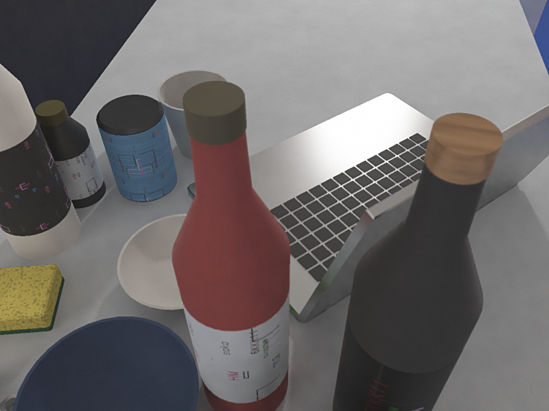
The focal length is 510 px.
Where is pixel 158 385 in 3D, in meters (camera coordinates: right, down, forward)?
(-0.103, 0.160, 0.451)

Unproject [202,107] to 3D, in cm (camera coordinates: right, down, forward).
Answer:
(-3.4, -4.6, 23.8)

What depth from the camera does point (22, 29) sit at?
1028mm

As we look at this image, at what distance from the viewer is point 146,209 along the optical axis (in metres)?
0.61

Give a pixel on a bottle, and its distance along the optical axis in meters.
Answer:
(420, 280), 0.266 meters

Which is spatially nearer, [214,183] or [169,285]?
[214,183]

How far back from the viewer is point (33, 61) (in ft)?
3.53

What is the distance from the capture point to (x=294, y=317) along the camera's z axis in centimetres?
50.1

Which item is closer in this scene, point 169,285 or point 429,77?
point 169,285

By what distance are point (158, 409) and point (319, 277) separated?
196mm

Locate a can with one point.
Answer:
[138, 146]

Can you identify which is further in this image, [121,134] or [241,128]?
[121,134]

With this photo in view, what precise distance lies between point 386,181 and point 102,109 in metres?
0.34

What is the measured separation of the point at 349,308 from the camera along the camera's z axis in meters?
0.33

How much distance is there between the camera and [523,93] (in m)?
0.77

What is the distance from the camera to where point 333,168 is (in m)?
0.64

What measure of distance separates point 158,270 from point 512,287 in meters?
0.37

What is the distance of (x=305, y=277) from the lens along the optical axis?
1.719ft

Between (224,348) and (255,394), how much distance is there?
0.252 ft
